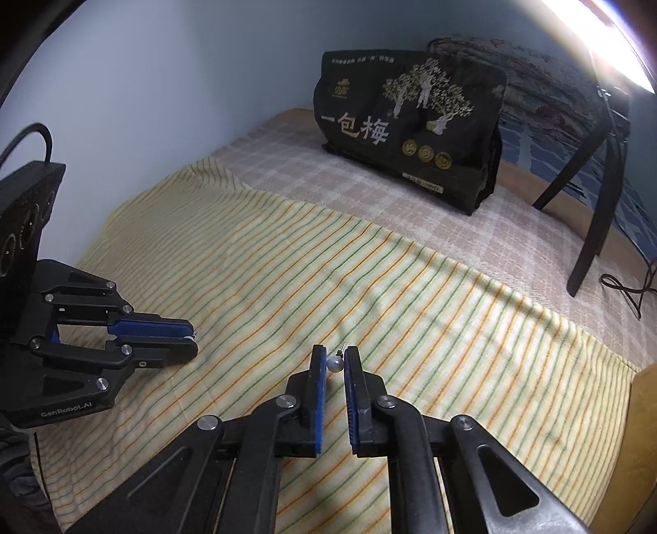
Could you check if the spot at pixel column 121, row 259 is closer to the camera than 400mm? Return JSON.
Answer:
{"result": true}
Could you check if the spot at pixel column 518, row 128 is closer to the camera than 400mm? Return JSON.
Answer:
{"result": false}
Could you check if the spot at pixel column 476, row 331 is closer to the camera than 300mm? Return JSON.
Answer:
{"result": true}
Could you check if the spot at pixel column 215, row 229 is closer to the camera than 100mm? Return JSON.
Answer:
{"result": false}
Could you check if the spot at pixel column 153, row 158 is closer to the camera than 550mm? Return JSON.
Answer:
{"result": true}
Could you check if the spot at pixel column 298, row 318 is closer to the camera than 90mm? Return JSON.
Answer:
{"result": false}
